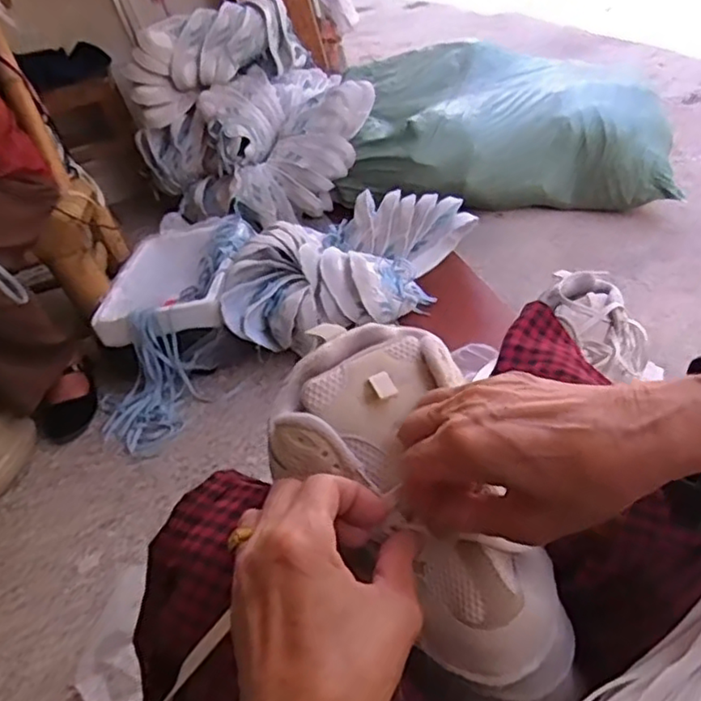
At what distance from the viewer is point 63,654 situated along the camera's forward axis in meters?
0.937

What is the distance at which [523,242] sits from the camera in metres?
1.495

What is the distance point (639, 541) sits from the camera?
1.059 ft

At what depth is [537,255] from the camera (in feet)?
4.710

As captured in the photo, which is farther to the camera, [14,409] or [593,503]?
[14,409]

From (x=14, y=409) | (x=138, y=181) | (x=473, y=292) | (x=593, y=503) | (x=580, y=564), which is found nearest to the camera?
(x=593, y=503)

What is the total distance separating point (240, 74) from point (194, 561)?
1564mm

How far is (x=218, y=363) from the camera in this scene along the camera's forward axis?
1.312m

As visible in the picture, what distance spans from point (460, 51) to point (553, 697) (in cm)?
168.5

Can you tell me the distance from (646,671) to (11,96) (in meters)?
1.506

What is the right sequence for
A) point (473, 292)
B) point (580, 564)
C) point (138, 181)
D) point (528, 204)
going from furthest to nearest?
point (138, 181) > point (528, 204) > point (473, 292) > point (580, 564)

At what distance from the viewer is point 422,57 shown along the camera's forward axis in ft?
5.666

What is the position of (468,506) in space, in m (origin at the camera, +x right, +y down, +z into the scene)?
(0.059, 0.076, 0.306)

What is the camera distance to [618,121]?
1.377 metres

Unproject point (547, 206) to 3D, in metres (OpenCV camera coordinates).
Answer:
(0.510, -0.374, 1.564)

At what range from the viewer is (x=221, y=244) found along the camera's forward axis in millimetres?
1417

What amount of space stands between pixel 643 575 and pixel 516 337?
0.173 metres

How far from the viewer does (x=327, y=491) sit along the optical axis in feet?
1.011

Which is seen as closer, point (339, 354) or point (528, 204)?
point (339, 354)

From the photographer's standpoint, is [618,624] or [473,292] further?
[473,292]

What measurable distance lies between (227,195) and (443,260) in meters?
0.620

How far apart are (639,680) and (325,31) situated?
203.1 cm

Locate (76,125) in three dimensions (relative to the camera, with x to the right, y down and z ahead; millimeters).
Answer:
(-770, -652, 1935)
